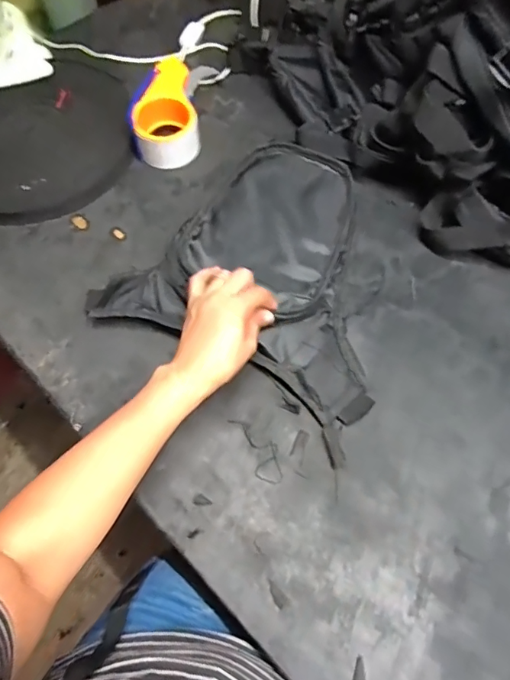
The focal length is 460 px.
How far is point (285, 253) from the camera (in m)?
0.492
